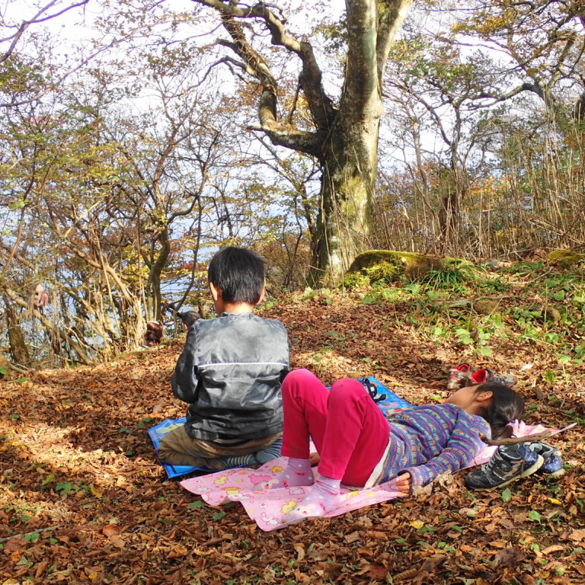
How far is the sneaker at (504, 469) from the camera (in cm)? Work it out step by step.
Edges: (465, 485), (538, 453)
Physical size parallel to the image plane ≈ 34.6 cm
Apparent size = √((538 - 465)² + (485 - 453)²) = 80 px
Focal length ≈ 540 px
Depth = focal length · physical size / apparent size = 540 · 34.6 / 80 = 233.6 cm
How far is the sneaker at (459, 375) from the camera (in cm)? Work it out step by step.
Edges: (459, 364), (459, 388)
Physical size parallel to the image plane ≈ 16.0 cm
Apparent size = 388 - 364 = 24 px
Depth = focal length · physical size / apparent size = 540 · 16.0 / 24 = 360.0 cm
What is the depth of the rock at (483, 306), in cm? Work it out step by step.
Edges: (472, 304), (498, 304)
Physical size parallel to the image plane ≈ 24.2 cm
Apparent size = 498 - 472 = 26 px
Depth = focal length · physical size / apparent size = 540 · 24.2 / 26 = 502.6 cm
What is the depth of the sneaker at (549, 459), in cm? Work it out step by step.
Edges: (541, 441), (555, 476)
Physical size parallel to the image plane ≈ 16.5 cm
Apparent size = √((555 - 541)² + (476 - 441)²) = 38 px
Depth = focal length · physical size / apparent size = 540 · 16.5 / 38 = 234.5 cm
